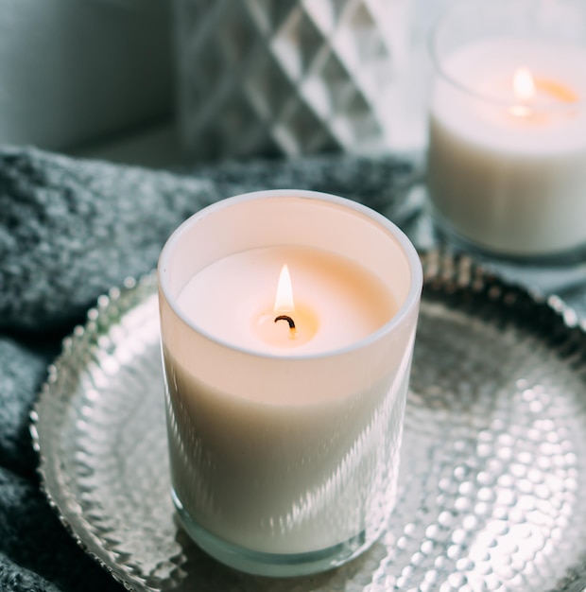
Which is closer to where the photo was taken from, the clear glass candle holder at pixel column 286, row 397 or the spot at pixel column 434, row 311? The clear glass candle holder at pixel column 286, row 397.
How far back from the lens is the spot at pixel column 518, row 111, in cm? Roughly 59.3 cm from the viewpoint.
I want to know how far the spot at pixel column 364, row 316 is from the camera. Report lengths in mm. That's 465 mm.
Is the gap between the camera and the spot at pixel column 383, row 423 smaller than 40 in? yes
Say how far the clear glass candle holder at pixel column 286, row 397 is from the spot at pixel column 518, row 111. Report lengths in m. Roughly 0.220 m in a straight line.
